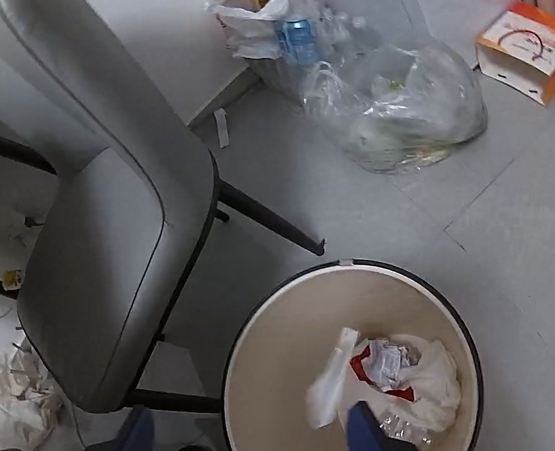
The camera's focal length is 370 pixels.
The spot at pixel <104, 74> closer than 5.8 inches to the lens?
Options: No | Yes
No

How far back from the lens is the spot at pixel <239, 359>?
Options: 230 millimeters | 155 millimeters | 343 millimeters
343 millimeters

